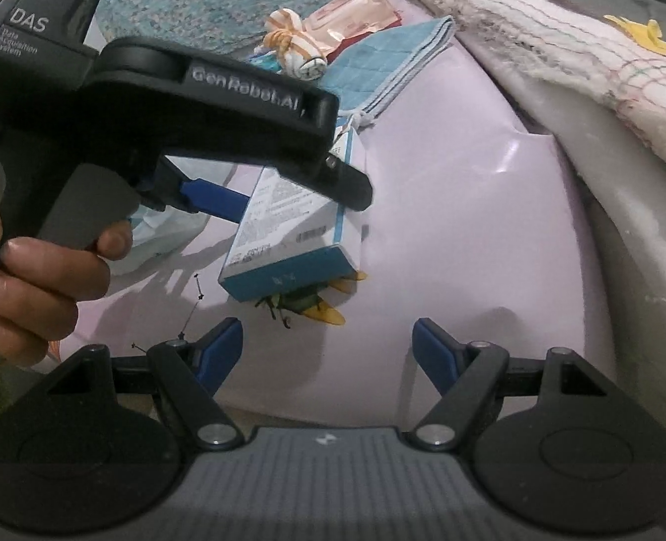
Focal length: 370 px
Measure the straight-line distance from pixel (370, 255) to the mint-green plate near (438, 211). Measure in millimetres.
Not visible

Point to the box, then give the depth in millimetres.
(291, 228), 175 millimetres

